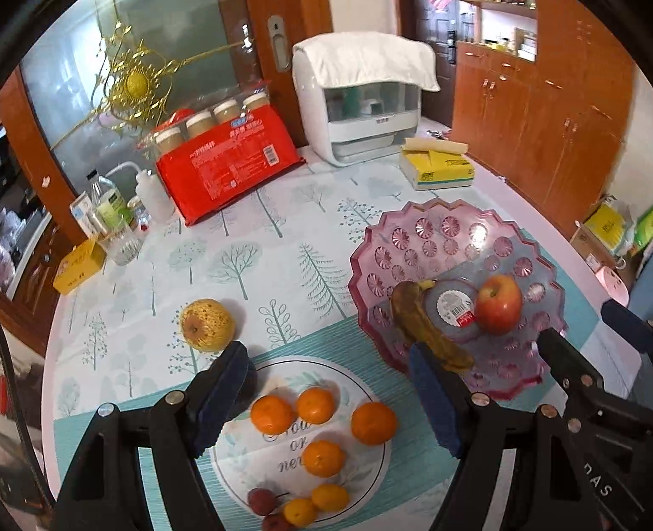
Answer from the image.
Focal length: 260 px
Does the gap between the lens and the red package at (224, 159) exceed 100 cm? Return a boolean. False
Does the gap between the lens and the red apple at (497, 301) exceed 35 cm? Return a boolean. False
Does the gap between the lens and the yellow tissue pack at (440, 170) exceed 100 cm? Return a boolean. False
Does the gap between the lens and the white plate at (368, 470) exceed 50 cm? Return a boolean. False
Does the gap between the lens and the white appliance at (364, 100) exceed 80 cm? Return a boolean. False
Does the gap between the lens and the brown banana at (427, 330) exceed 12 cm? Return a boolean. True
